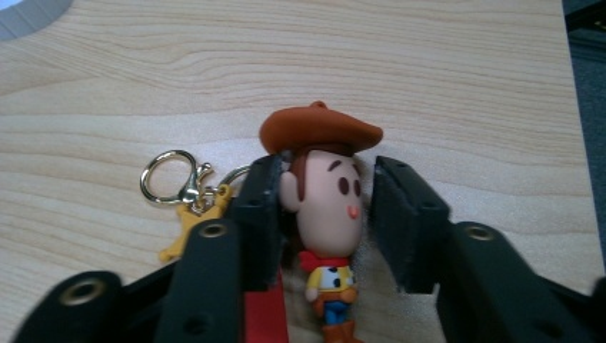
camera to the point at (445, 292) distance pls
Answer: Approx. 67 millimetres.
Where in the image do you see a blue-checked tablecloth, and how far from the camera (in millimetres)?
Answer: Not in view.
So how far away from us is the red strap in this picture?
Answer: Approx. 80 millimetres.
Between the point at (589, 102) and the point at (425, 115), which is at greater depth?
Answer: The point at (589, 102).
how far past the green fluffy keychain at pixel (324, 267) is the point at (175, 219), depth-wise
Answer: No green fluffy keychain visible.
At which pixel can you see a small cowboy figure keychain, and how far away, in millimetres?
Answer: (328, 207), 81 millimetres
